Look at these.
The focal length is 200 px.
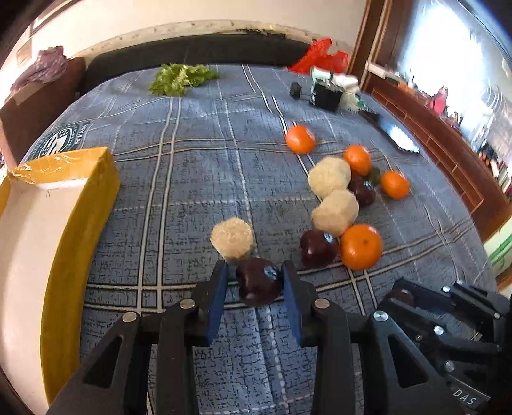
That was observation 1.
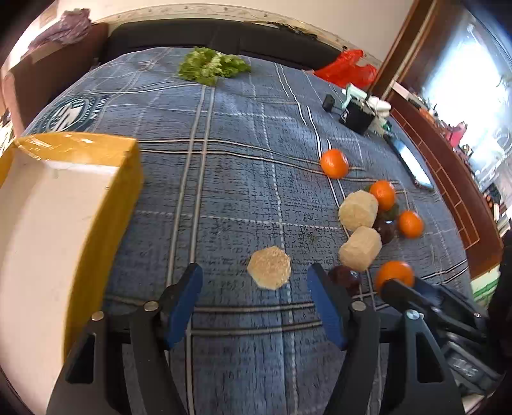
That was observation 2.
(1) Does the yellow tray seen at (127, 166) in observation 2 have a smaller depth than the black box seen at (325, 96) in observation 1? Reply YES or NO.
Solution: YES
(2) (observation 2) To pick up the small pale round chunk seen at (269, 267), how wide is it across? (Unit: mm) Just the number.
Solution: 29
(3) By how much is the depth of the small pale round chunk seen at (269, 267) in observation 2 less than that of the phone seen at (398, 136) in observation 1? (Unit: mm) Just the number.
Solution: 179
